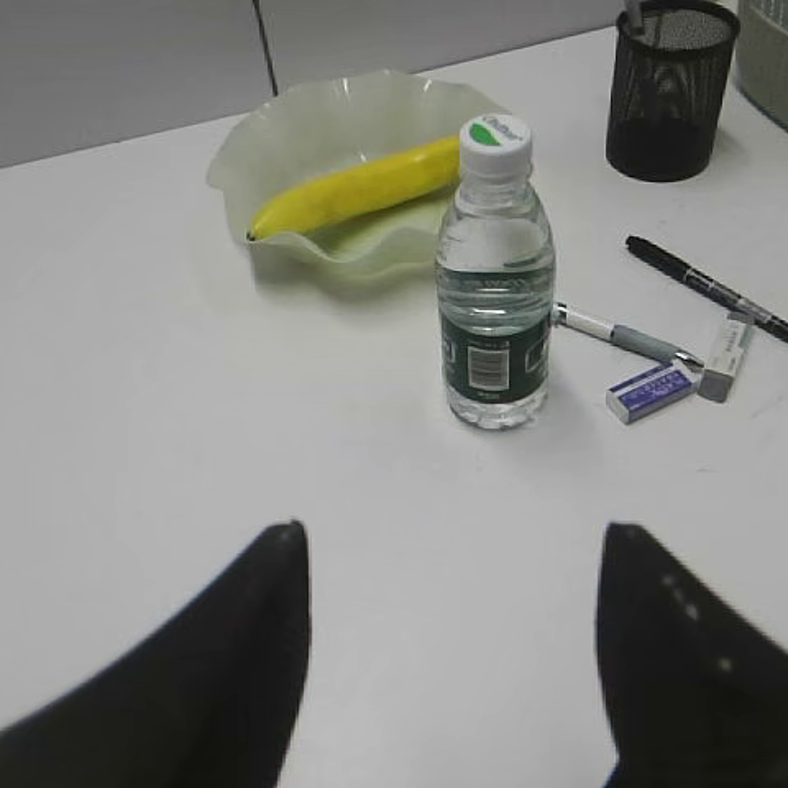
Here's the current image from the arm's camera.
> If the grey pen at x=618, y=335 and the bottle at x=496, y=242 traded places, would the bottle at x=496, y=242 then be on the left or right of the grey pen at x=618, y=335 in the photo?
Right
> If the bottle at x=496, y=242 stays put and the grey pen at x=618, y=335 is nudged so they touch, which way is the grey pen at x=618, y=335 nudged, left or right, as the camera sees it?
Left
